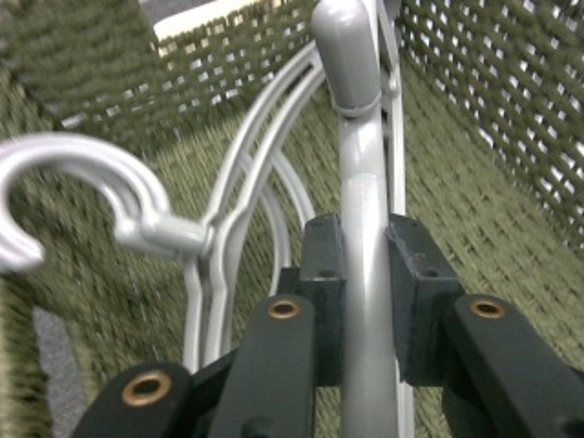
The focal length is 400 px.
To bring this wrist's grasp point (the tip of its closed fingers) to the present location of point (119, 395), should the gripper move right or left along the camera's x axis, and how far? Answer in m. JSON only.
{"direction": "left", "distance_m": 0.045}

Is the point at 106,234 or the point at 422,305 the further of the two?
the point at 106,234

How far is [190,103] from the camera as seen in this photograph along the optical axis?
0.944ft

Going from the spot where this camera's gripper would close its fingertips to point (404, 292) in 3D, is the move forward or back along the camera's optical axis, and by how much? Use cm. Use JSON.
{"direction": "back", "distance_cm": 2.9}

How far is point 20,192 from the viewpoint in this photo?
0.172 metres

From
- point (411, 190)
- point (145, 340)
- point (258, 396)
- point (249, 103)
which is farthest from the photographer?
point (249, 103)

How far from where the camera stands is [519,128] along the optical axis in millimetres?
225

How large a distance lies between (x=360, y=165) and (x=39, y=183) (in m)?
0.153

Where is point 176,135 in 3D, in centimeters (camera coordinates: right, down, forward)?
(-8.3, -6.0, 29.4)

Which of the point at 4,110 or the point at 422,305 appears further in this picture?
the point at 4,110

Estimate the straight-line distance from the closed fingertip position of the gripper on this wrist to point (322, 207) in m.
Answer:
0.143

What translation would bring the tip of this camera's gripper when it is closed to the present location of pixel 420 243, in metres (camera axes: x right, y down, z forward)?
(0.010, -0.002, -0.022)

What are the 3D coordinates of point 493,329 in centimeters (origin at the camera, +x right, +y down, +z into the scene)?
(3.4, 1.8, 6.3)

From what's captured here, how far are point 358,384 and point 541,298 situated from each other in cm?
18.1

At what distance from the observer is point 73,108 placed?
0.250 metres

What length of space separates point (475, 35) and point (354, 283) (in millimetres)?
202

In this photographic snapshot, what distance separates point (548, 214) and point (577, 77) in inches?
3.45

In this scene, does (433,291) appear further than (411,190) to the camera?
No

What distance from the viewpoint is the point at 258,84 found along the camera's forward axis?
0.299 metres

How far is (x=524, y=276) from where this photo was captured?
0.219m

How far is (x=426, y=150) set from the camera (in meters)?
0.264

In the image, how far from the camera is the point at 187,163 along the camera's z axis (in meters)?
0.283

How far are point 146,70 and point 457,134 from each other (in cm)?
20.7

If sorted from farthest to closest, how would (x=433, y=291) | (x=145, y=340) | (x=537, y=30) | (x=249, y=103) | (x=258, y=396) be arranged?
(x=249, y=103)
(x=145, y=340)
(x=537, y=30)
(x=433, y=291)
(x=258, y=396)

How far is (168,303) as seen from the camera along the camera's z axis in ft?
0.779

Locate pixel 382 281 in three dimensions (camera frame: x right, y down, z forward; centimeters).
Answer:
(2.2, 1.5, 9.4)
